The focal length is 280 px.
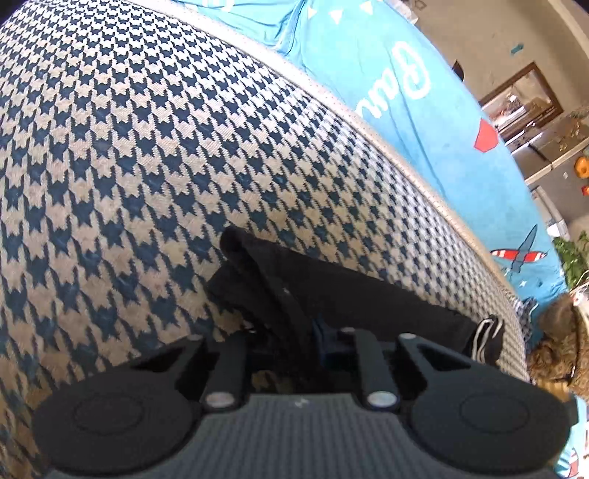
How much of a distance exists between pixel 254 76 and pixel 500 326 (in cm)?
41.5

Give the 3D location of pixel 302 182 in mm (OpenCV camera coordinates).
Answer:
(1, -58, 217)

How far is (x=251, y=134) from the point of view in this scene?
0.667 feet

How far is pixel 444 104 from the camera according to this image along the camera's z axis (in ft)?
1.055

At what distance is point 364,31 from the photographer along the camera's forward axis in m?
0.266

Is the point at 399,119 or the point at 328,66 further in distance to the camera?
the point at 399,119

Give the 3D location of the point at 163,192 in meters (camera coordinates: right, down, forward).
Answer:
(-0.080, -0.036, 0.143)

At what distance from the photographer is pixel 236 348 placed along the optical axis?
0.084 m

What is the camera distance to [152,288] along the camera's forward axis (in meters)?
0.119

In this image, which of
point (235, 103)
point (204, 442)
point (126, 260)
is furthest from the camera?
point (235, 103)

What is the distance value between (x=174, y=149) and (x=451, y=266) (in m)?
0.351

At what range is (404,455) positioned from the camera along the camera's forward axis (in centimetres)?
4.1

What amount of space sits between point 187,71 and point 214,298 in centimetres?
20.0

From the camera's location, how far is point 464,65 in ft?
8.344

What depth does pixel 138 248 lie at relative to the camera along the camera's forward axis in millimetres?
122

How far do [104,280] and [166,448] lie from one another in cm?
9.6

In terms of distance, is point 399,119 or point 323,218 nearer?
point 323,218
